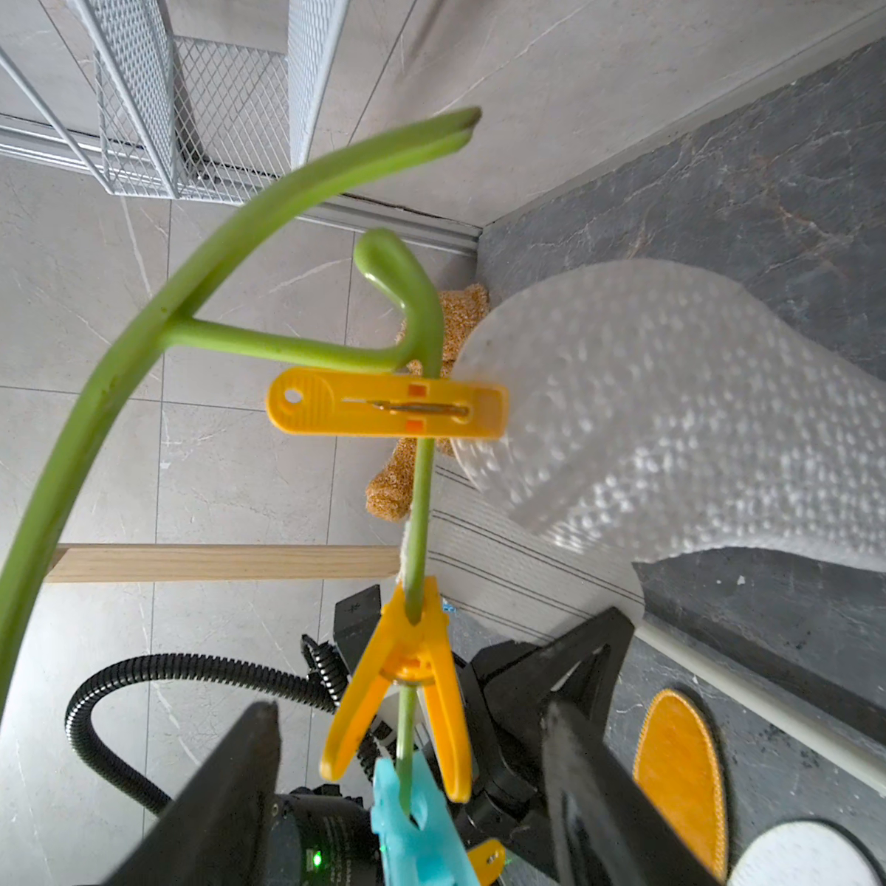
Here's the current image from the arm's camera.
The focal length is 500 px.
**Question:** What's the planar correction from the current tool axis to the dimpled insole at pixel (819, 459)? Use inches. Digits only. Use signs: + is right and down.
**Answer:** (+4.6, -0.8)

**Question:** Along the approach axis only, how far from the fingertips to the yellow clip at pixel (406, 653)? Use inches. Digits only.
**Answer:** 1.1

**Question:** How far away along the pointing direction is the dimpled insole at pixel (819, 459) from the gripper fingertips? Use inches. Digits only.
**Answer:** 2.6

